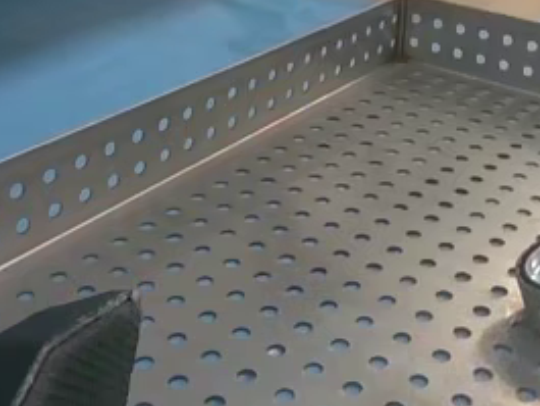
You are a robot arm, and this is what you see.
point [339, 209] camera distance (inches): 12.9
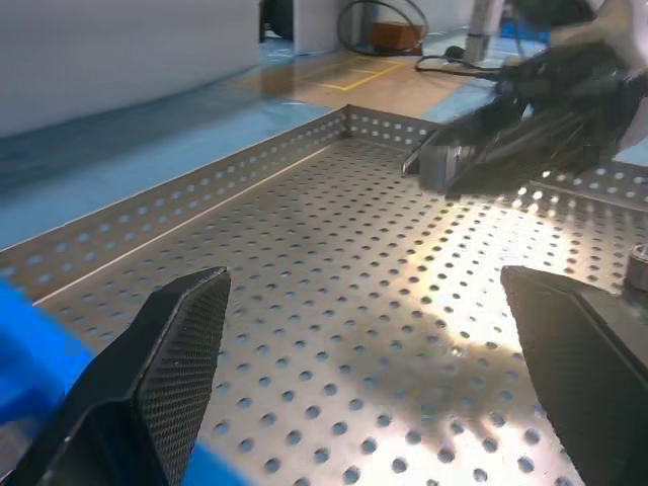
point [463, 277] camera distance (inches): 10.5
